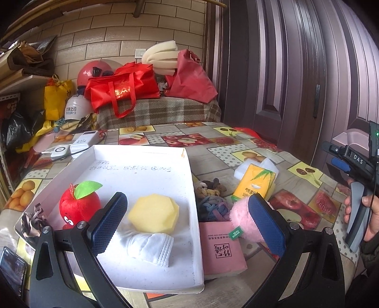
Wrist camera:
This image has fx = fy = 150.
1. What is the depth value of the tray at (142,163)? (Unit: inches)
Its depth is about 13.6 inches.
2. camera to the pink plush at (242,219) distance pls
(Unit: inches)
That's 6.0 inches.
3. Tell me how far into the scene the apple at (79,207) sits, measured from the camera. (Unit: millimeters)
139 millimeters or so.
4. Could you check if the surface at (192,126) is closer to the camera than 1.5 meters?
yes
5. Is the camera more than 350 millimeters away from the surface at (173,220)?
no
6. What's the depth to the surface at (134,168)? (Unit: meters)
I'd say 0.322 meters.
